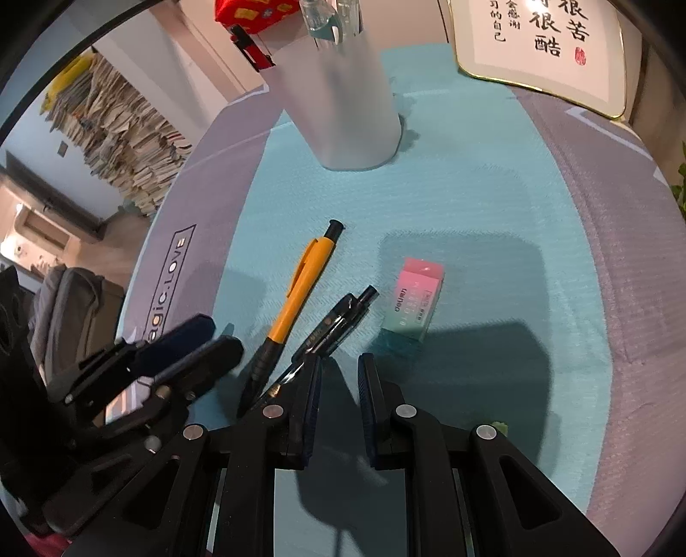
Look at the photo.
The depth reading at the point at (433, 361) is 0.11 meters.
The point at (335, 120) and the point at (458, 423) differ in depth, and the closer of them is the point at (458, 423).
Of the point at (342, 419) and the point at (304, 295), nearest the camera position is the point at (342, 419).
